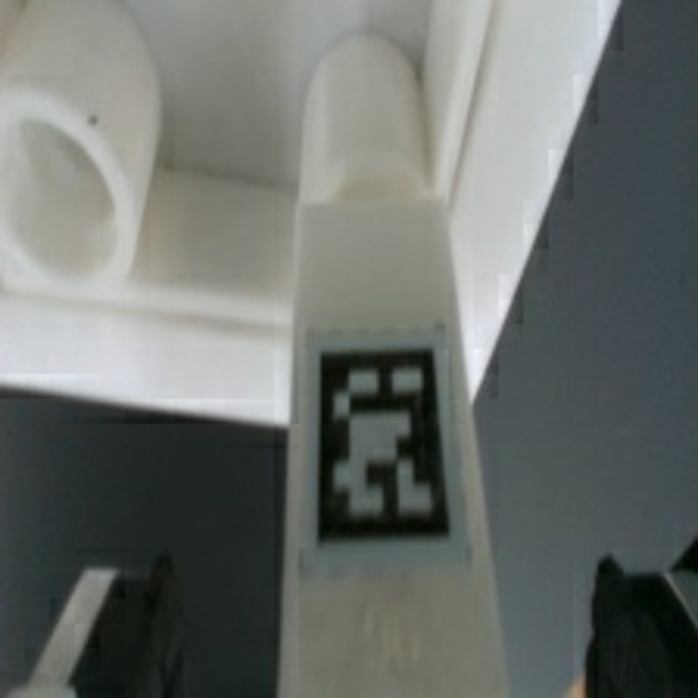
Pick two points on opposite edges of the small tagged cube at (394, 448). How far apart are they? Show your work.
Physical span ~ 2.3 cm
Edge pixels: (310, 453), (453, 446)
Apparent span = sqrt((453 - 310)**2 + (453 - 446)**2) = 143 px
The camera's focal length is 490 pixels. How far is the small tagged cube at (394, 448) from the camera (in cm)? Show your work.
Distance from the camera = focal length * physical span / apparent span = 490 * 2.3 / 143 = 7.9 cm
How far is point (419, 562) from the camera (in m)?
0.07
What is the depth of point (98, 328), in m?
0.12
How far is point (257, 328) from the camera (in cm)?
12.5
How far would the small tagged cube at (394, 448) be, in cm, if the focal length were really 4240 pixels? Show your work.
Distance from the camera = focal length * physical span / apparent span = 4240 * 2.3 / 143 = 68.2 cm
